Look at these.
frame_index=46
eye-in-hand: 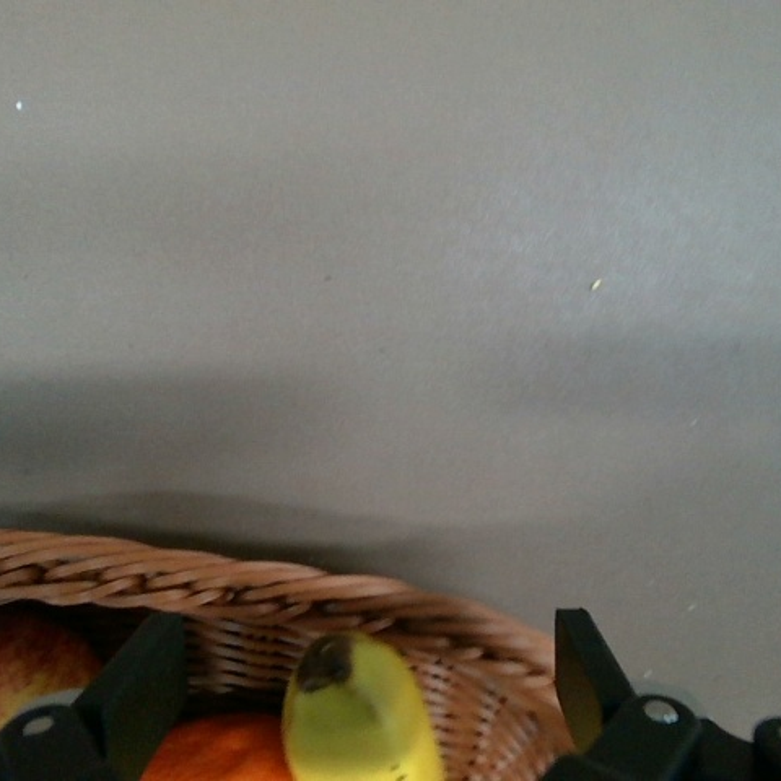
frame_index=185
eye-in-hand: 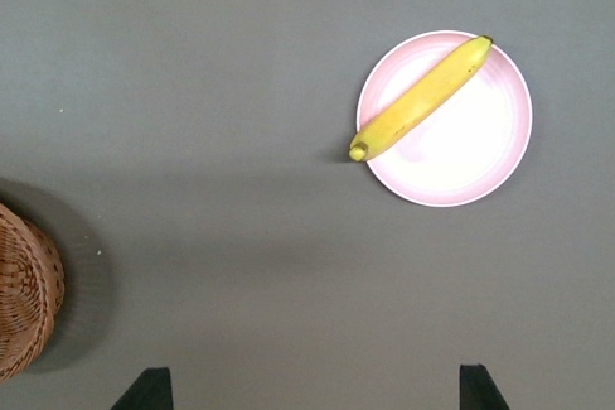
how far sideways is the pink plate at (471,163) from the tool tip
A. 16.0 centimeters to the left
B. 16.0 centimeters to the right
B
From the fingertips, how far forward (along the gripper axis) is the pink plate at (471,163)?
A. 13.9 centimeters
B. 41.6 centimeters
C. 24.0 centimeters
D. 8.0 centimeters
B
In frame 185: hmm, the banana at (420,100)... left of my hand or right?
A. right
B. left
A
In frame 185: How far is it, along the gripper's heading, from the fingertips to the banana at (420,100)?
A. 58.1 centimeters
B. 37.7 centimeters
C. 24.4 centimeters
B
